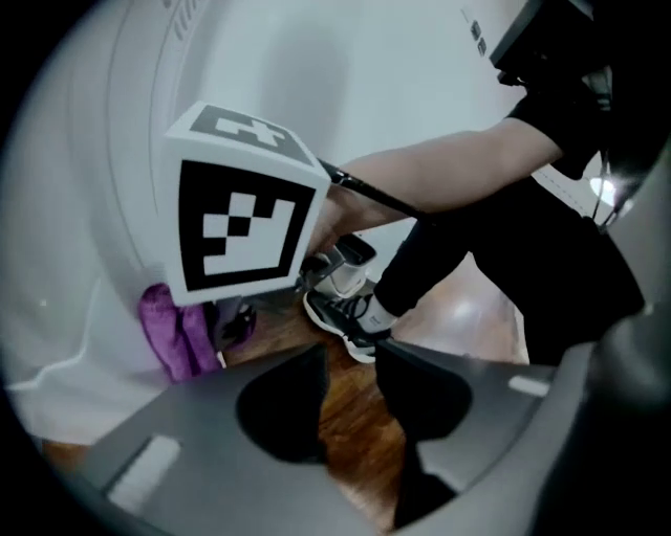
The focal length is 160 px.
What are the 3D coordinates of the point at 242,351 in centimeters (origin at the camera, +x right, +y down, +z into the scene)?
(-23.7, 20.4, 31.3)

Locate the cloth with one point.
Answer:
[179, 330]

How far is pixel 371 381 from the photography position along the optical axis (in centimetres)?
34.7

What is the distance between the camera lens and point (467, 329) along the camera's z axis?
0.53m

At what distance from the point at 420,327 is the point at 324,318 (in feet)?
1.11

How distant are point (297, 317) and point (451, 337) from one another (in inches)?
21.66

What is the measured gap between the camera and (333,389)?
316 mm

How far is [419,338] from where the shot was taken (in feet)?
1.50

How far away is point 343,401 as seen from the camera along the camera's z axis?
30.0 cm

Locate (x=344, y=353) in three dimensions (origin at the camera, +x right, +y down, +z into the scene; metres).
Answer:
(0.007, 0.234, 0.391)

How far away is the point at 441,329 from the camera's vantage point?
503 millimetres

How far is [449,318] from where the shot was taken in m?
0.55

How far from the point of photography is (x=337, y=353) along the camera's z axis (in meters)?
0.39
